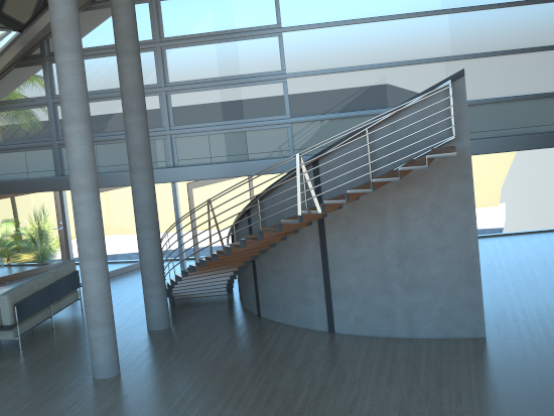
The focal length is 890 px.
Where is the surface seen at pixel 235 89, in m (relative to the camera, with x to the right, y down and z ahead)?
(-0.83, -2.36, 17.60)

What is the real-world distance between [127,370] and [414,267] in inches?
165

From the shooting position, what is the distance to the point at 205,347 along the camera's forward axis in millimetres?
13115

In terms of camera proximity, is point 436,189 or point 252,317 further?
point 252,317

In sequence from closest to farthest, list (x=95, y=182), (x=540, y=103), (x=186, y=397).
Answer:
(x=186, y=397), (x=95, y=182), (x=540, y=103)

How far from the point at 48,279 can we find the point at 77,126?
169 inches

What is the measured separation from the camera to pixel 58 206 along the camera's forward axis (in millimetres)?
20584

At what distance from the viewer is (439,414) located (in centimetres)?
980

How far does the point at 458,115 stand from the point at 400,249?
1996 mm

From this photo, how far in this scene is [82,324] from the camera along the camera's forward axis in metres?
15.1

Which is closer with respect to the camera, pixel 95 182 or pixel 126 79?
pixel 95 182

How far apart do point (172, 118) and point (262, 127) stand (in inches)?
72.5

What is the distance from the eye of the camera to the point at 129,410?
10.7 m

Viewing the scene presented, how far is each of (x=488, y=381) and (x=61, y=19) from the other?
692cm

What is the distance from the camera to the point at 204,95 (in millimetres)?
17705

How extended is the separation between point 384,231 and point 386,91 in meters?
5.53

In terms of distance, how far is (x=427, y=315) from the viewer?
12504mm

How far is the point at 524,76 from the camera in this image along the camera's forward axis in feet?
56.9

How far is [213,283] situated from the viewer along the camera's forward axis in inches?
607

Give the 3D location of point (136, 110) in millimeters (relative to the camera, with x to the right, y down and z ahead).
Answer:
(-2200, -1529, 13837)

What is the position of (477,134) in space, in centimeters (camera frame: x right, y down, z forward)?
(387, -143, 1747)

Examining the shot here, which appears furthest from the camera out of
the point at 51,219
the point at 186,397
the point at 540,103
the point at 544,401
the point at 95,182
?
the point at 51,219

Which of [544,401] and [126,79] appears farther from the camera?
[126,79]
